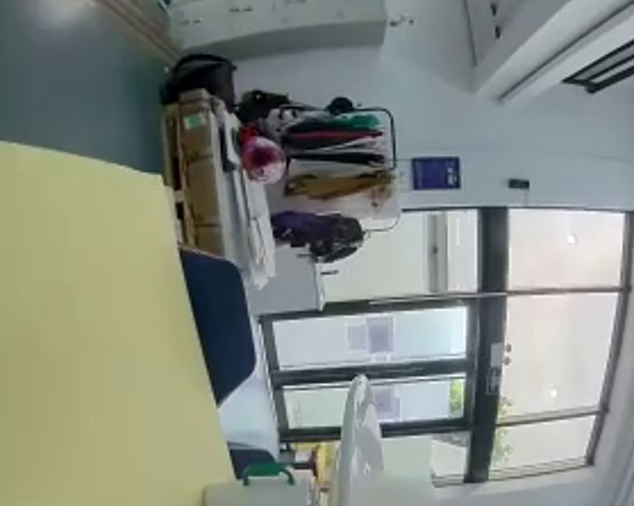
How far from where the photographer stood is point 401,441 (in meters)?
3.730

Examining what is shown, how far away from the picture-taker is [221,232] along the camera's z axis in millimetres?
2166

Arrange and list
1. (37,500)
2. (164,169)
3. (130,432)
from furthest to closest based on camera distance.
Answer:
(164,169), (130,432), (37,500)

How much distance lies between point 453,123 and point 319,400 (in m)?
3.311

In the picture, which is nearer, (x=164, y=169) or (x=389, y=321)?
(x=164, y=169)

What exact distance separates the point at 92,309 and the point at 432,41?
3775 mm

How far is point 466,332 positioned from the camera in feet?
12.014

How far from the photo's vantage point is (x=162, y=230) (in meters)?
0.653

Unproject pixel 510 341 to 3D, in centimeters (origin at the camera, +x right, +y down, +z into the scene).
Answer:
(225.2, 93.4, 357.1)

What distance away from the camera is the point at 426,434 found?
145.71 inches

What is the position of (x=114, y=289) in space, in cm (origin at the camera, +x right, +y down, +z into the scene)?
(-30.4, 4.2, 48.3)

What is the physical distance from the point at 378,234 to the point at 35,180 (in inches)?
133.34

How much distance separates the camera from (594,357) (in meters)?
3.528

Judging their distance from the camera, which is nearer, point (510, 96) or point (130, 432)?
point (130, 432)

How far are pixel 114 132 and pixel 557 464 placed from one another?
6.032m

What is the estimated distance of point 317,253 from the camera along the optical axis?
296.2 centimetres

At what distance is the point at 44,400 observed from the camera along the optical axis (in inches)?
11.93
